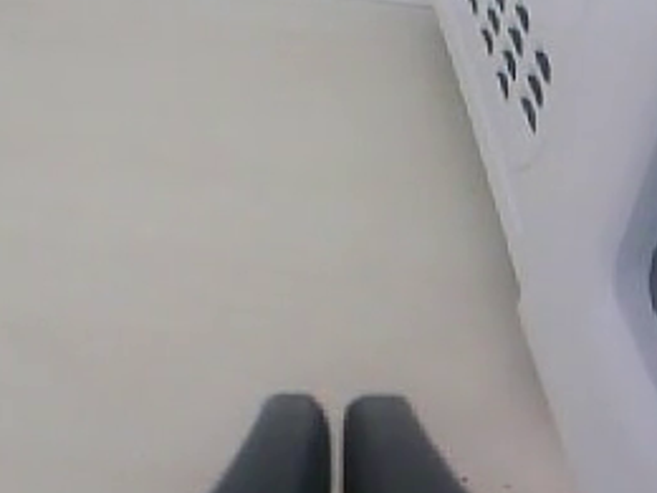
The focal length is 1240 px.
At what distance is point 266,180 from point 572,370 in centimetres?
16.4

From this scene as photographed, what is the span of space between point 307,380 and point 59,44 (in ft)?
0.803

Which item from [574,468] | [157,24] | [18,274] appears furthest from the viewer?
[157,24]

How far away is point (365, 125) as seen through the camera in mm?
556

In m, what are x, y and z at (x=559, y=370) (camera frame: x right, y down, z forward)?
(0.076, 0.041, 0.409)

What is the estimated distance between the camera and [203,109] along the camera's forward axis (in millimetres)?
546

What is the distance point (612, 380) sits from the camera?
14.38 inches

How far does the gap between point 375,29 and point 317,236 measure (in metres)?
0.198

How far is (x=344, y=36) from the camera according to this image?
0.628 meters

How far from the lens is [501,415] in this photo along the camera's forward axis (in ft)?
1.351

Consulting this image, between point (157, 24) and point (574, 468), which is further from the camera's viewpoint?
point (157, 24)

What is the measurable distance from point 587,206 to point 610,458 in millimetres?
81

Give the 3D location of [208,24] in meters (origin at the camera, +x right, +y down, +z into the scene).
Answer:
(-0.060, -0.111, 0.616)

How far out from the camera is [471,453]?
39.5 centimetres

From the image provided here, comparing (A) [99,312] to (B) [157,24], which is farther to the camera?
(B) [157,24]

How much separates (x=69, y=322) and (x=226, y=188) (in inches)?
4.11

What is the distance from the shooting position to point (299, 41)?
2.019 ft

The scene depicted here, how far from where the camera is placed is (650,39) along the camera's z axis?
0.359 metres

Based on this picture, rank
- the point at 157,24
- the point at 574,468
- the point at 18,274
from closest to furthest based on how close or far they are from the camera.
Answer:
the point at 574,468, the point at 18,274, the point at 157,24

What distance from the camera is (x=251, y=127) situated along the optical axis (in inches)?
21.24

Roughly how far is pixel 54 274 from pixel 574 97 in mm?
189

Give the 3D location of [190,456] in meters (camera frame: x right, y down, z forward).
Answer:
(-0.041, 0.063, 0.376)
